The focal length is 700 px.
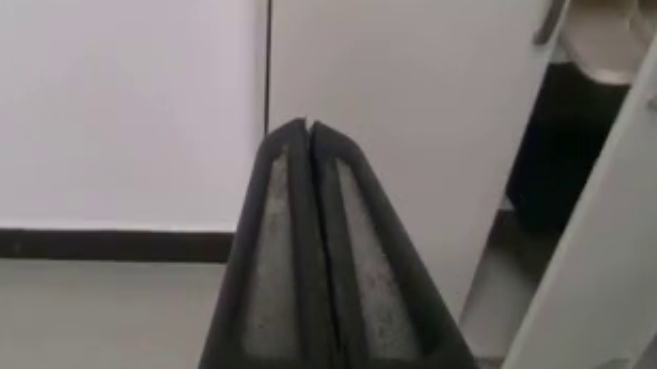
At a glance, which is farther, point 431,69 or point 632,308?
point 632,308

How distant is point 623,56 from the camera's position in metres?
0.64

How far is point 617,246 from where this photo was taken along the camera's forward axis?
2.292 feet

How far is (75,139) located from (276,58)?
49.9 cm

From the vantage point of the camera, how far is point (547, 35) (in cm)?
55.8

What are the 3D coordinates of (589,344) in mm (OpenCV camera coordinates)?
(297, 183, 844)

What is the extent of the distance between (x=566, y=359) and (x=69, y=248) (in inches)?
28.37

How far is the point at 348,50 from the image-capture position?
0.55 metres

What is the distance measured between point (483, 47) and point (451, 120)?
7.4 centimetres

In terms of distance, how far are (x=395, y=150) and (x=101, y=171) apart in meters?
0.52

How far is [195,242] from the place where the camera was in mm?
1079

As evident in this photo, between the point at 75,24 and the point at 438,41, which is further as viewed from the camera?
the point at 75,24

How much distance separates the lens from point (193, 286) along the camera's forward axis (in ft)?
3.51

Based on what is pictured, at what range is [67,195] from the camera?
3.311ft

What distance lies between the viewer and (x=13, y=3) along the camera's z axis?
0.79m

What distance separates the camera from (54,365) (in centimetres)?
96.5

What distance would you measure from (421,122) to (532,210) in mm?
242

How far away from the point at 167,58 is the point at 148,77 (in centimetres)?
4.0

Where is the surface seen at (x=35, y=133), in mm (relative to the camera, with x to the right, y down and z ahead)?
(-402, -70, 925)

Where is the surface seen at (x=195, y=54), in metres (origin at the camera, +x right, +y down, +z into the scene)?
(-0.166, -0.162, 0.858)
